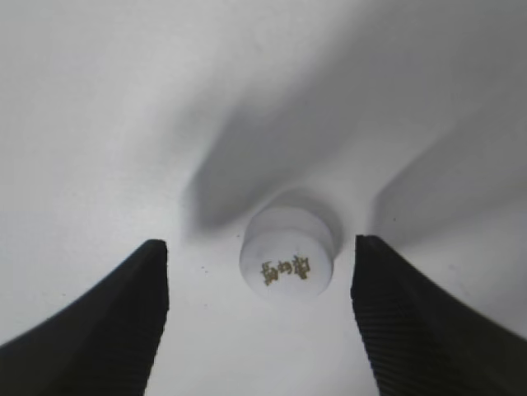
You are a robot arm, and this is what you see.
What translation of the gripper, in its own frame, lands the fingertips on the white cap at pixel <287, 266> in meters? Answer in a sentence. The displacement from the fingertips to the white cap at pixel <287, 266> in the end-effector frame is 0.007 m right, 0.009 m up and 0.012 m back.
